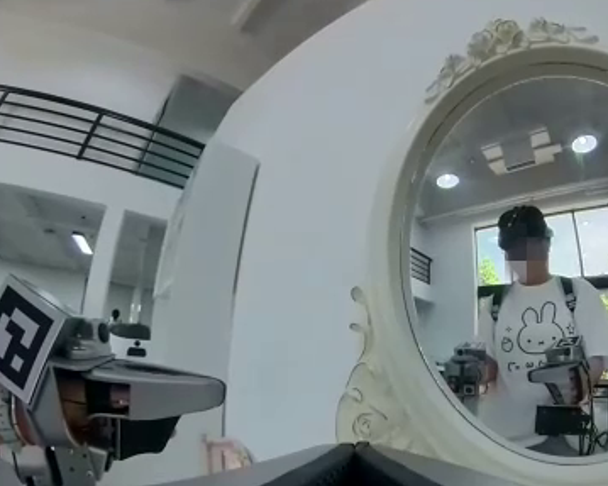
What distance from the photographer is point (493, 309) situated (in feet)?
0.853

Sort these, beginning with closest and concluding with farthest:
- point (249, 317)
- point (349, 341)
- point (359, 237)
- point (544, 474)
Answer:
point (544, 474), point (349, 341), point (359, 237), point (249, 317)

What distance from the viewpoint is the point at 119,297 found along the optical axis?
4264mm

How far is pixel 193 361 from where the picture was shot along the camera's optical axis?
883 mm

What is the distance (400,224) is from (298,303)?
0.330 metres

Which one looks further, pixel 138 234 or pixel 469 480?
pixel 138 234

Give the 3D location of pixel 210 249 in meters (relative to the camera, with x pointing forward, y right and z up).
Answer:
(1.049, -0.376, -0.019)

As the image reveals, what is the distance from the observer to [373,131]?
0.564 meters

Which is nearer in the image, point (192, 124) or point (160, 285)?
point (160, 285)

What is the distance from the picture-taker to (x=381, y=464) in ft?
0.220

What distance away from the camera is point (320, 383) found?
1.504 ft

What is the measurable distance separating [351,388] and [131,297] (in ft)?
17.125

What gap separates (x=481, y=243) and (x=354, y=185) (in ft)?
1.012

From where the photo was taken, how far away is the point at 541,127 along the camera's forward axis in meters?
0.279

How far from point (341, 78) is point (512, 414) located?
996 millimetres

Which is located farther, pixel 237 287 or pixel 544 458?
pixel 237 287

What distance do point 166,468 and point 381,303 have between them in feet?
3.414

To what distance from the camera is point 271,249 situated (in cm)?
85.0

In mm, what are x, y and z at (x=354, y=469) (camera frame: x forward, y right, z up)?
(75, 17, -90)

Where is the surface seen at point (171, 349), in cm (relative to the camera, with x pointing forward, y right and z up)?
(85.6, -49.7, -36.0)

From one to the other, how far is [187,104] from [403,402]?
557.8 cm

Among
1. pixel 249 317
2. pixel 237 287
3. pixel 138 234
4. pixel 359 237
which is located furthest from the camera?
pixel 138 234

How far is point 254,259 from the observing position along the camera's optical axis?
955mm
